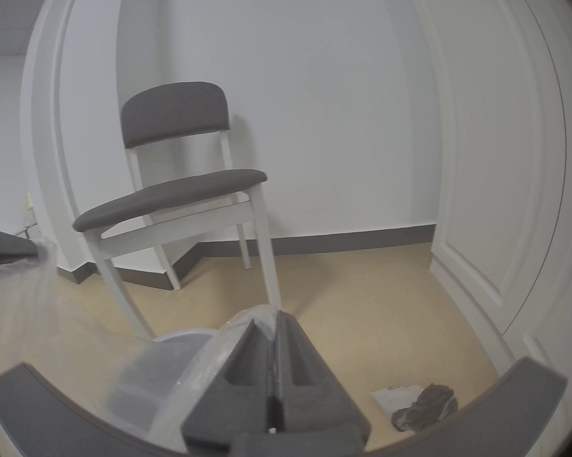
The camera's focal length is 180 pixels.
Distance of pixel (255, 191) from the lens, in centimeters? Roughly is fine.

34 cm

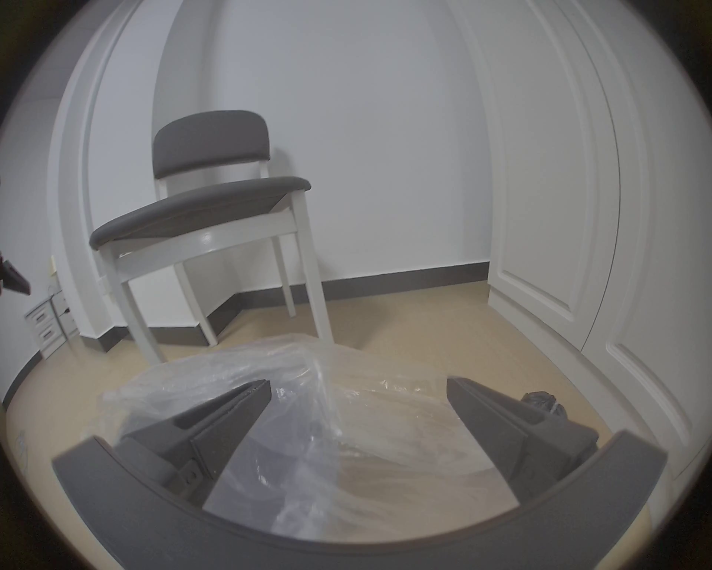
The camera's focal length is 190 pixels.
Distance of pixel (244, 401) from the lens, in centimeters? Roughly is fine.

6 cm

